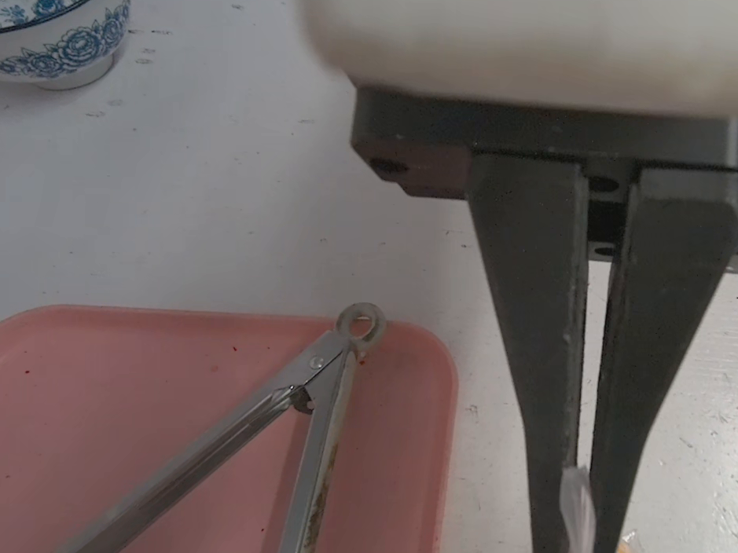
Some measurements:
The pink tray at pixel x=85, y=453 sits 282 mm from the camera.
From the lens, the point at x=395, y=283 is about 297 mm away.
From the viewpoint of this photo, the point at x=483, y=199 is 92 mm away.
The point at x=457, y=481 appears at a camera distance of 234 mm.
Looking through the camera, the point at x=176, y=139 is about 389 mm away.
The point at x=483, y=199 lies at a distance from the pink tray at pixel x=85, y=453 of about 249 mm.
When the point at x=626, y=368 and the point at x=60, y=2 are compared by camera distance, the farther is the point at x=60, y=2.
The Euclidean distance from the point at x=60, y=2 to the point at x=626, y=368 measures 458 mm.
